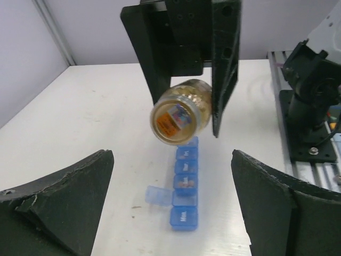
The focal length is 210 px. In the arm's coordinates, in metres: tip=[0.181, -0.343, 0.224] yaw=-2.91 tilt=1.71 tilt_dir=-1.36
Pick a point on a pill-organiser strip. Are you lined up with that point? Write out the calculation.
Pill-organiser strip: at (186, 184)
Going straight down, the gripper lands at: (196, 251)
Error right in the image ≈ -0.008 m
Error up in the image ≈ 0.091 m
Image right, in the arm's axes = (cos(yaw), sin(yaw)) = (cos(-2.91), sin(-2.91)) = (-0.973, -0.230)
Image up, in the arm's axes = (-sin(yaw), cos(yaw)) = (0.230, -0.973)
Move = error right × image right + error up × image up = -0.008 × (-0.973, -0.230) + 0.091 × (0.230, -0.973) = (0.029, -0.087) m
Goal = tip + move = (0.181, -0.343) + (0.029, -0.087) = (0.210, -0.430) m
Distance to move = √(0.029² + (-0.087)²) = 0.092 m
Lined up (within 0.02 m)? 0.092 ≥ 0.02, so no
